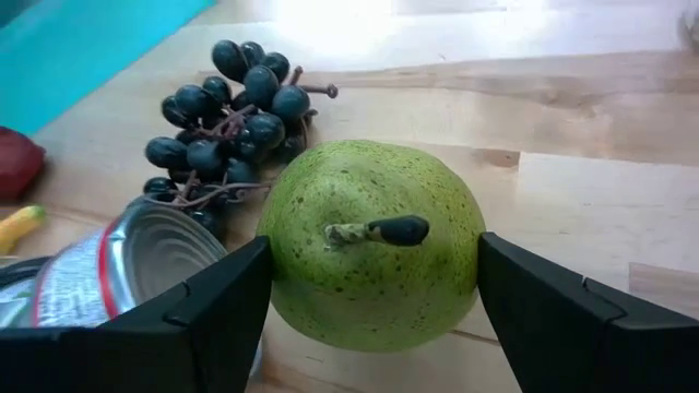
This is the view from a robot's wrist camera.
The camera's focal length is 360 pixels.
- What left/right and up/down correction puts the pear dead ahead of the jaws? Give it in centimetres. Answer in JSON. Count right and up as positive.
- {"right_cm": -0.5, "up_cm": 2.1}
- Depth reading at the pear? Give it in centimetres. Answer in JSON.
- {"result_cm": 8.0}
